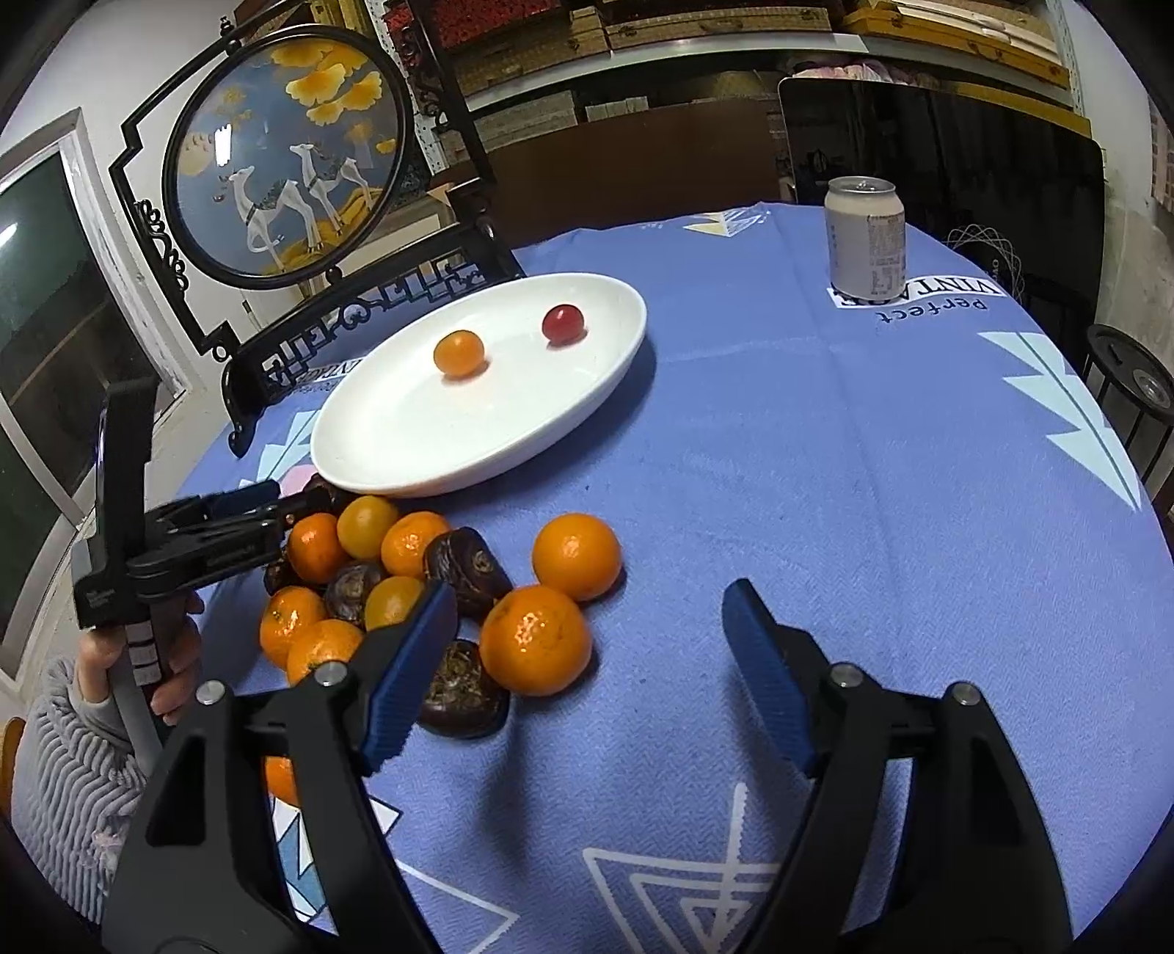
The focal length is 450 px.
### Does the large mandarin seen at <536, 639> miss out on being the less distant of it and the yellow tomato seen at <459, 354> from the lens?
No

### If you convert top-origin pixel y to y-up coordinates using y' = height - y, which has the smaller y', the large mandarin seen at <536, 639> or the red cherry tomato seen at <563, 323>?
The large mandarin

